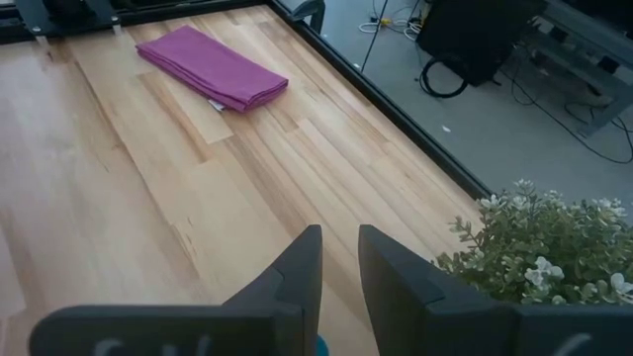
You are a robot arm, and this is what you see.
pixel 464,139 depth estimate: 193.1 cm
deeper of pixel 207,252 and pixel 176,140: Pixel 176,140
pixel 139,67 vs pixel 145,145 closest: Pixel 145,145
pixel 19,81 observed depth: 43.9 cm
